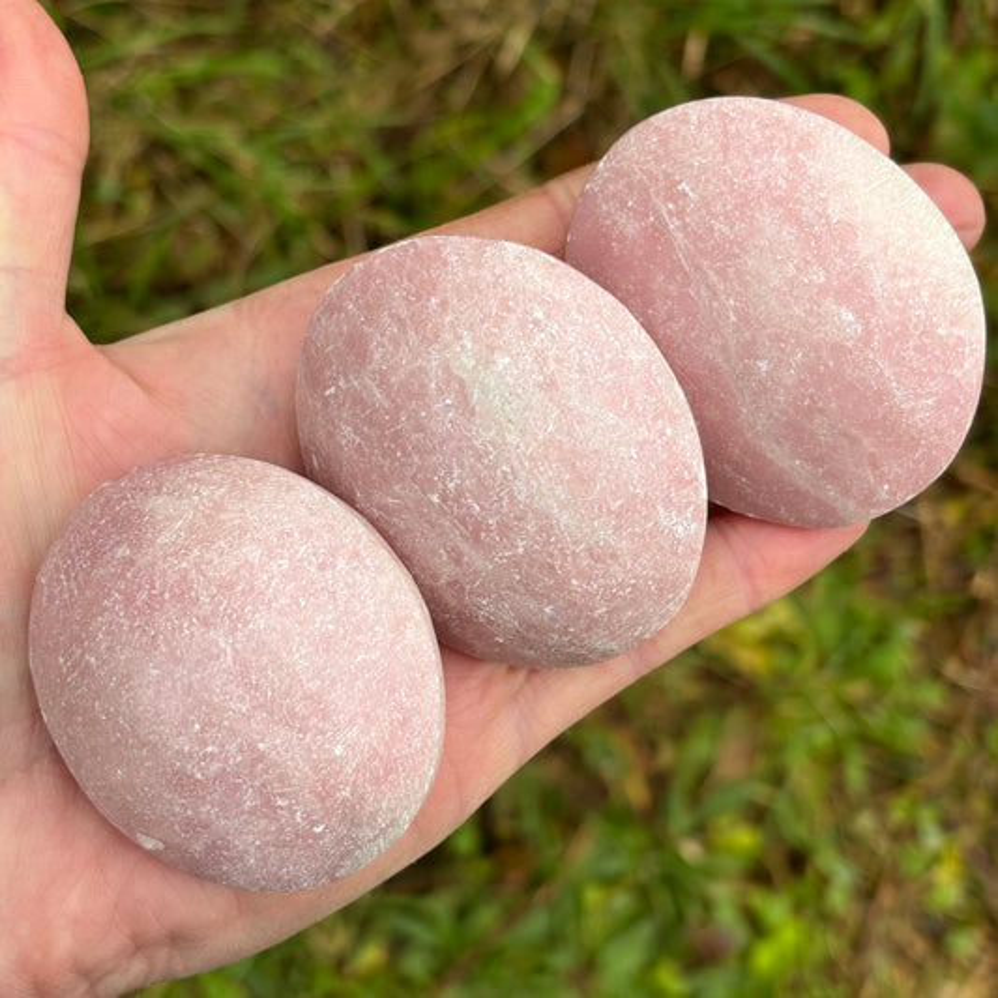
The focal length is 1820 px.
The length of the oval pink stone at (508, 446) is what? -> 2.8 inches.
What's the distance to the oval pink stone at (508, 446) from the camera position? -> 10.5 inches.
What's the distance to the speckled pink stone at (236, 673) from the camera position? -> 10.2 inches.
